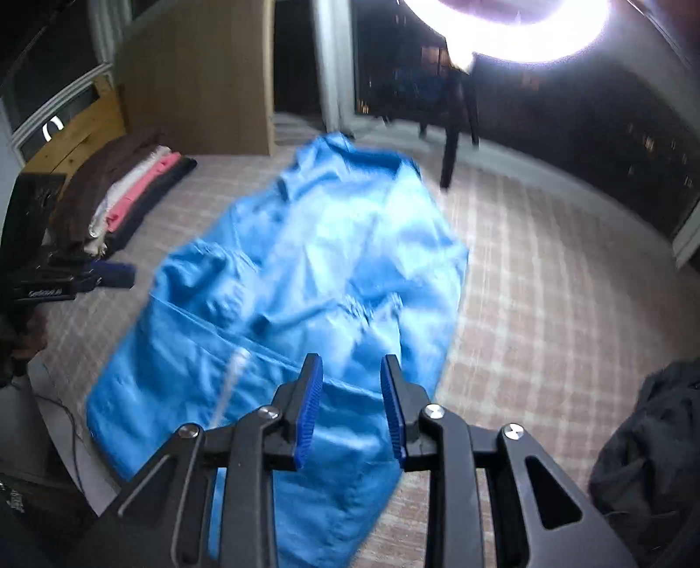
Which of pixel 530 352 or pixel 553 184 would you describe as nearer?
pixel 530 352

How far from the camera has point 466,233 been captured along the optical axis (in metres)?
0.30

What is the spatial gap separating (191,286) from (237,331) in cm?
7.2

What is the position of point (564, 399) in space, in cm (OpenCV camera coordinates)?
(21.3, 10.6, 18.8)

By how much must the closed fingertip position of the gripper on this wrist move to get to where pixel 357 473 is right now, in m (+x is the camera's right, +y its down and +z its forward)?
(0.005, 0.094, 0.034)

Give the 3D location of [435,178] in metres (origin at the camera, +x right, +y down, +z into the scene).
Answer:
(0.130, -0.173, 0.367)

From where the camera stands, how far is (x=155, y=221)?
36.3 cm

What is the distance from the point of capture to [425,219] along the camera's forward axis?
11.81 inches

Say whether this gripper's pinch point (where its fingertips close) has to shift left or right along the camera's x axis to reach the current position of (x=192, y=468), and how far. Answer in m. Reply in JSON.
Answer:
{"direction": "left", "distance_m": 0.042}

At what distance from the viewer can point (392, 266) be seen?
262 mm

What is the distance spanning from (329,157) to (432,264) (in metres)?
0.21

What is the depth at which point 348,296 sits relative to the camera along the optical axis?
0.24m

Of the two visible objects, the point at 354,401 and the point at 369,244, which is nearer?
the point at 354,401

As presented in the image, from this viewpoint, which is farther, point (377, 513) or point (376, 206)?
point (376, 206)

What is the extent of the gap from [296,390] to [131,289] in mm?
349

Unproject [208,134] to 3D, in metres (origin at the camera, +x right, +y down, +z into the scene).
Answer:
(-0.284, -0.319, 0.418)

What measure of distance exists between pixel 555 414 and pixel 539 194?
14.07 inches

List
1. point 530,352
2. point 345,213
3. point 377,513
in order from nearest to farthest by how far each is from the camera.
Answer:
point 377,513 < point 530,352 < point 345,213

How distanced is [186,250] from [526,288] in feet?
1.25

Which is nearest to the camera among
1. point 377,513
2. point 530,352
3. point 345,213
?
point 377,513

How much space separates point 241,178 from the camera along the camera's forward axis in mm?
398

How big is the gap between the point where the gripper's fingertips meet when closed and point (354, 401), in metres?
0.07

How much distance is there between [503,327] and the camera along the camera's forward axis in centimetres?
23.5

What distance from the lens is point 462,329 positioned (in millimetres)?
237

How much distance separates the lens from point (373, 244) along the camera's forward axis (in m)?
0.28

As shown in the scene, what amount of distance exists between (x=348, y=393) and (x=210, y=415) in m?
0.12

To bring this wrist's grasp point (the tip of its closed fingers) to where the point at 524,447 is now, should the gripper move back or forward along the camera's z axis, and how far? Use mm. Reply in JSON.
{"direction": "back", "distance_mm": 75}
